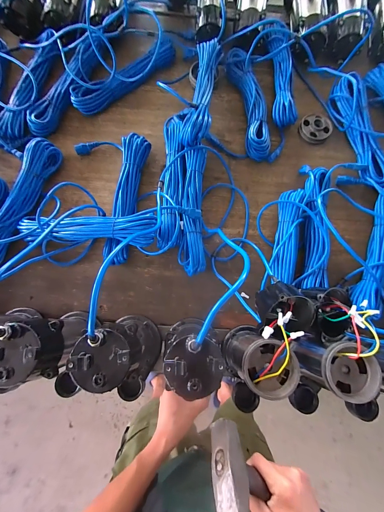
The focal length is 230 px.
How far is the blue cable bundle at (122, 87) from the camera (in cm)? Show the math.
Opposite edges: (73, 106), (175, 52)
Actual size ≈ 34.0 cm
Size in the image = √((175 − 73)² + (106 − 52)²) = 115 px
Distance = focal length × actual size / size in the image = 230 × 34.0 / 115 = 68.0 cm
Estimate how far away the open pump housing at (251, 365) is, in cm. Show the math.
Opposite edges: (227, 333), (294, 390)
Actual size ≈ 16.7 cm
Size in the image = √((294 − 227)² + (390 − 333)²) = 88 px
Distance = focal length × actual size / size in the image = 230 × 16.7 / 88 = 43.6 cm
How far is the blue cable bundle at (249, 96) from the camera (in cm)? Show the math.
Opposite edges: (236, 48), (264, 161)
Actual size ≈ 33.5 cm
Size in the image = √((264 − 236)² + (161 − 48)²) = 116 px
Distance = focal length × actual size / size in the image = 230 × 33.5 / 116 = 66.4 cm
